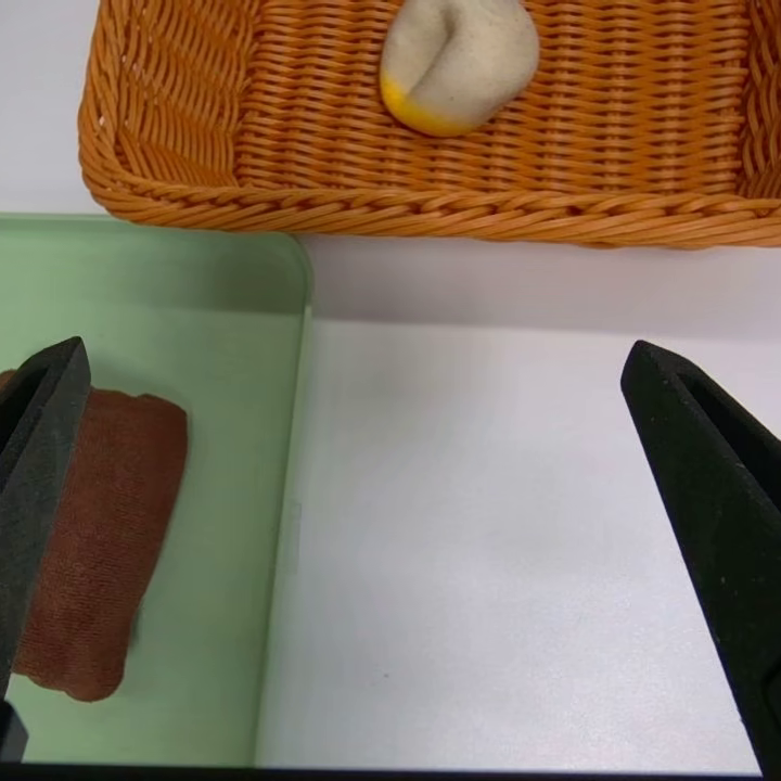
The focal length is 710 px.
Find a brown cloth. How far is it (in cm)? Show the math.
Pixel: (125, 473)
Opposite edges: (64, 691), (146, 396)
Apparent size = √((146 - 64)² + (691 - 396)²) = 306 px
Actual size ≈ 11.8 cm
Depth = focal length × actual size / apparent size = 710 × 11.8 / 306 = 27.4 cm
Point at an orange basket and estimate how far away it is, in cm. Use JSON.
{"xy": [722, 120], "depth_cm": 29.4}
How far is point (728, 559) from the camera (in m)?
0.087
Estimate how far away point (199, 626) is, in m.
0.310
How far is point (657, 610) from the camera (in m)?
0.279
